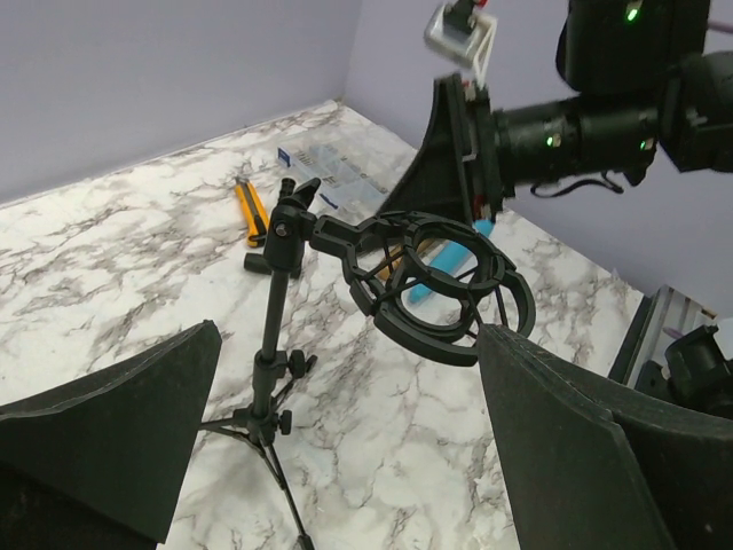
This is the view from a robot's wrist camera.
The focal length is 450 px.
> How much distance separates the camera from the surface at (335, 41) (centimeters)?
86.4
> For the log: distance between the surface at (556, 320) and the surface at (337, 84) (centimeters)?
65.6
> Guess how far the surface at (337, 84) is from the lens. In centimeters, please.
95.1
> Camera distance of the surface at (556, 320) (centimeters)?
65.8
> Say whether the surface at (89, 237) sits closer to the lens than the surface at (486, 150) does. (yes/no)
No
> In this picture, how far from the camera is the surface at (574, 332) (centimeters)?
64.8
